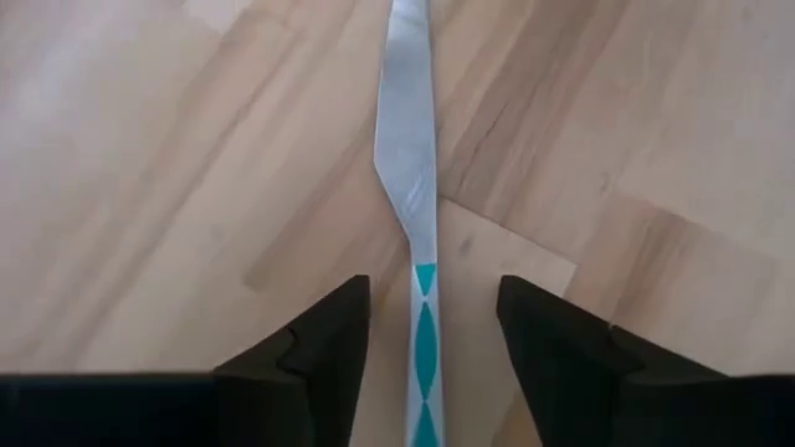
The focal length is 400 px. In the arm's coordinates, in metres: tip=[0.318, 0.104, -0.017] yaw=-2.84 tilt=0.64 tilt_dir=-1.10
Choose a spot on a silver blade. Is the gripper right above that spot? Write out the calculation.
Silver blade: at (406, 137)
Going straight down, the gripper lands at: (437, 297)
Gap right in the picture ≈ -0.007 m
Gap up in the picture ≈ 0.042 m
Picture right, in the arm's axes = (cos(yaw), sin(yaw)) = (cos(-2.84), sin(-2.84)) = (-0.955, -0.297)
Picture up, in the arm's axes = (-sin(yaw), cos(yaw)) = (0.297, -0.955)
Move = gap right · picture right + gap up · picture up = -0.007 · (-0.955, -0.297) + 0.042 · (0.297, -0.955) = (0.019, -0.038) m
New position = tip + move = (0.318, 0.104) + (0.019, -0.038) = (0.337, 0.066) m
Length of the move = √(0.019² + (-0.038)²) = 0.042 m
Lined up (within 0.02 m)? 0.042 ≥ 0.02, so no
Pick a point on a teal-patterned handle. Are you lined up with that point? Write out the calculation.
Teal-patterned handle: at (424, 354)
Going straight down, the gripper lands at: (437, 297)
Gap right in the picture ≈ -0.004 m
Gap up in the picture ≈ -0.015 m
Picture right, in the arm's axes = (cos(yaw), sin(yaw)) = (cos(-2.84), sin(-2.84)) = (-0.955, -0.297)
Picture up, in the arm's axes = (-sin(yaw), cos(yaw)) = (0.297, -0.955)
Move = gap right · picture right + gap up · picture up = -0.004 · (-0.955, -0.297) + (-0.015) · (0.297, -0.955) = (-0.001, 0.016) m
New position = tip + move = (0.318, 0.104) + (-0.001, 0.016) = (0.317, 0.120) m
Length of the move = √((-0.001)² + 0.016²) = 0.016 m
Lined up (within 0.02 m)? 0.016 < 0.02, so yes
